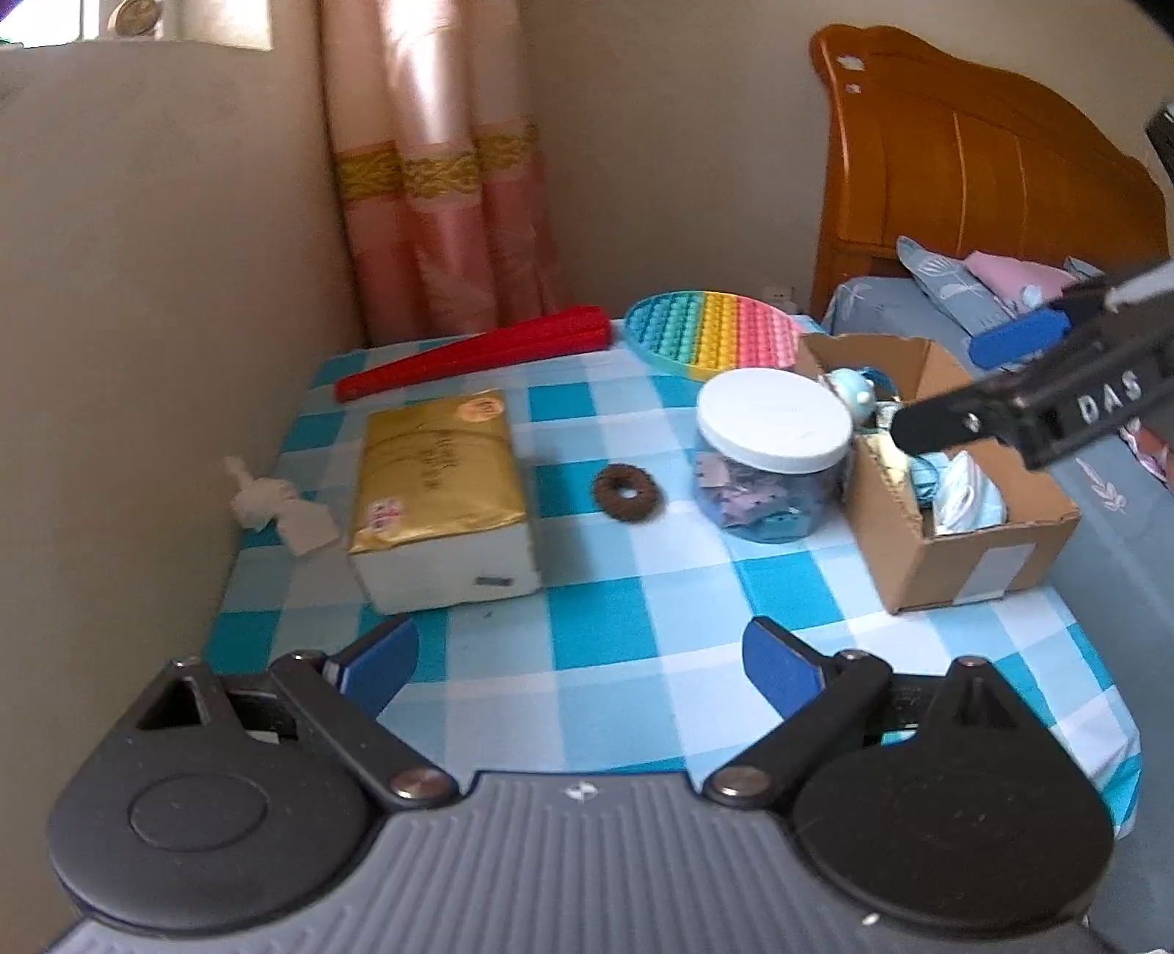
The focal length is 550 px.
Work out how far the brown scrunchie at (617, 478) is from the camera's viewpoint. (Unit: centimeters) About 36.7 cm from the camera.
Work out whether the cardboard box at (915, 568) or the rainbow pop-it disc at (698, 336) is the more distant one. I think the rainbow pop-it disc.
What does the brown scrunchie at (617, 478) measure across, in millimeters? Just about 45 mm.
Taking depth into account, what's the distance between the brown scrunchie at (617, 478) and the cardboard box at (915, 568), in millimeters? About 199 mm apart.
